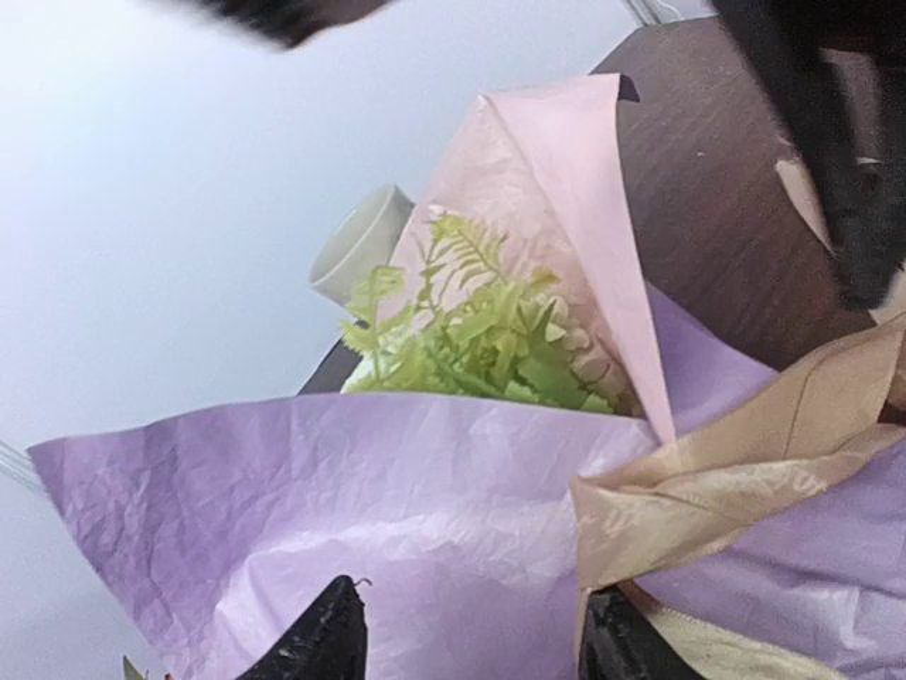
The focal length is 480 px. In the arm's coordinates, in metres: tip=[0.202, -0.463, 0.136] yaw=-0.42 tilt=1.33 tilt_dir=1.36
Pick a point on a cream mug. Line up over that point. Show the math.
Cream mug: pixel (363, 244)
Where the gripper would land: (662, 655)
Offset right in the picture: about -0.068 m
Offset up in the picture: about 0.207 m
Picture right, in the arm's axes = (cos(yaw), sin(yaw)) = (cos(-0.42), sin(-0.42)) = (0.913, -0.408)
Picture up, in the arm's axes = (-sin(yaw), cos(yaw)) = (0.408, 0.913)
Move = offset right * picture right + offset up * picture up = -0.068 * (0.913, -0.408) + 0.207 * (0.408, 0.913) = (0.022, 0.217) m
Target = tip + move = (0.202, -0.463) + (0.022, 0.217) = (0.224, -0.246) m
Distance to move = sqrt(0.022^2 + 0.217^2) = 0.218 m
Lined up before the move (within 0.02 m)? 0.218 >= 0.02, so no
